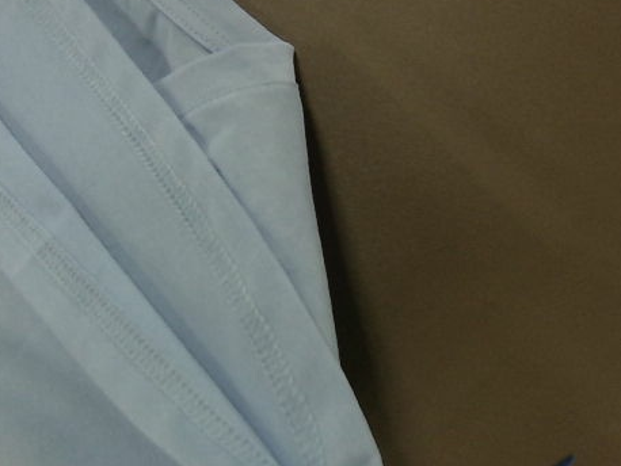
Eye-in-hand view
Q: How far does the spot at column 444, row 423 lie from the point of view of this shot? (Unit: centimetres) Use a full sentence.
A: The camera sees the spot at column 444, row 423 at a depth of 21.6 cm.
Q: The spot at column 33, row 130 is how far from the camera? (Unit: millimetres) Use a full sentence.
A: The spot at column 33, row 130 has a depth from the camera of 239 mm.
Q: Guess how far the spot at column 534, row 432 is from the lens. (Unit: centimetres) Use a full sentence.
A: Measured from the camera, the spot at column 534, row 432 is 21.0 cm away.
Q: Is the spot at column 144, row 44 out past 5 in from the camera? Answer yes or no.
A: yes
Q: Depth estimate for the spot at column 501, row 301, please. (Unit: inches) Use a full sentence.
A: The distance between the lens and the spot at column 501, row 301 is 8.4 in.
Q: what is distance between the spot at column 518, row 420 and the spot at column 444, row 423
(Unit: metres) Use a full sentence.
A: The Euclidean distance from the spot at column 518, row 420 to the spot at column 444, row 423 measures 0.024 m.
